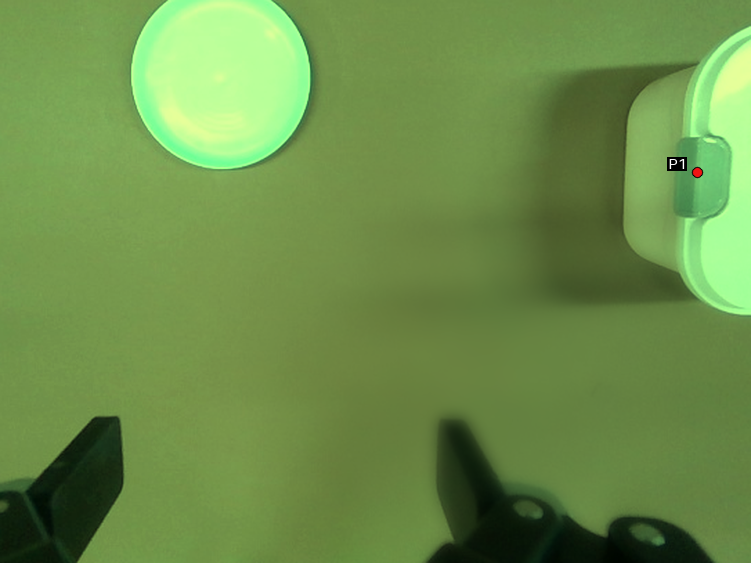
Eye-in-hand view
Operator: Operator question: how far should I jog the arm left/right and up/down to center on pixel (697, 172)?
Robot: 320 mm to the right and 99 mm up
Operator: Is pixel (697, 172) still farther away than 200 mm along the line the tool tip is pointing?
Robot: Yes
